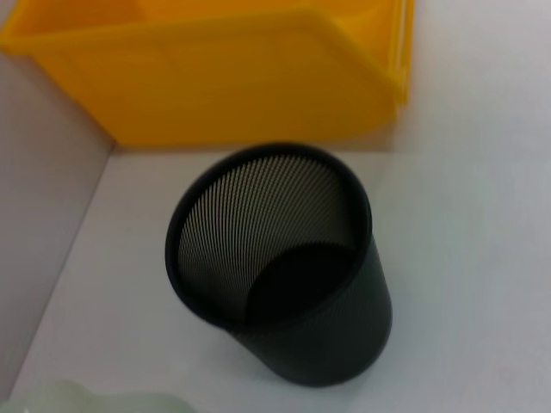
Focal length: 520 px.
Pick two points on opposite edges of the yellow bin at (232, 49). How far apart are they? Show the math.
Actual span ≈ 23.0 cm
Opposite edges: (47, 73), (408, 73)
Span in the image = 408 - 47 = 361 px
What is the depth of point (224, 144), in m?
0.387
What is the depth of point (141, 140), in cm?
39.9
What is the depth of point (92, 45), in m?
0.314
